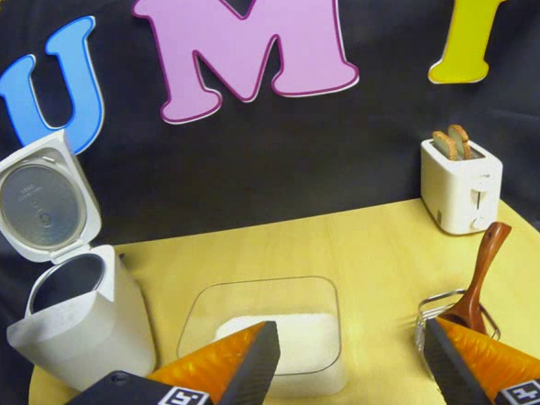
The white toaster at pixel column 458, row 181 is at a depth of 45.5 cm.
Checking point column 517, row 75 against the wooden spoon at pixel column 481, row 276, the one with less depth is the wooden spoon at pixel column 481, row 276.
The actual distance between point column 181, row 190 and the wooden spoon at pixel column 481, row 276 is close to 58.3 cm.
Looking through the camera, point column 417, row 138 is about 58.8 cm away.
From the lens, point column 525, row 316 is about 28.2 cm away.
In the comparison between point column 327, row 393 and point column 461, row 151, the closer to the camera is point column 327, row 393.
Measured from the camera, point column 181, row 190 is 63.5 cm away.
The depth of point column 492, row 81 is 46.3 cm.
